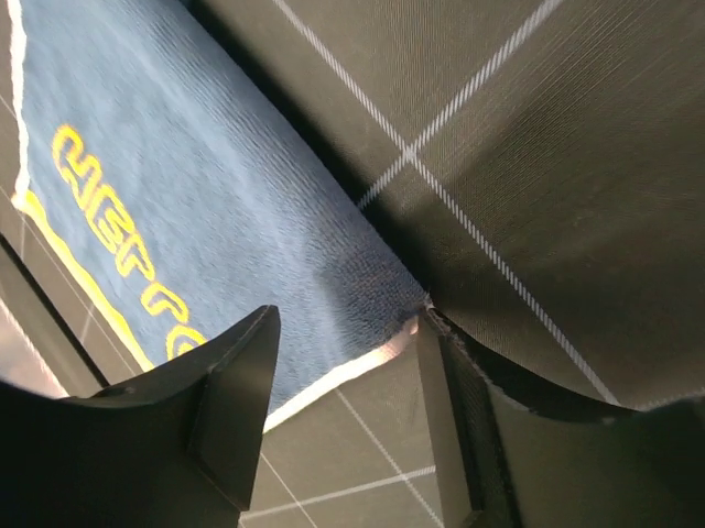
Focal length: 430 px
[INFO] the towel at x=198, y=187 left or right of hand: left
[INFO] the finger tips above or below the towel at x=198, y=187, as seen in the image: below
